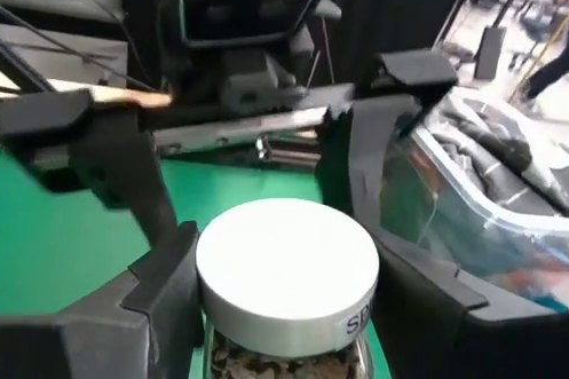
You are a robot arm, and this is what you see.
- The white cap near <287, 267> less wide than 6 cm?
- yes
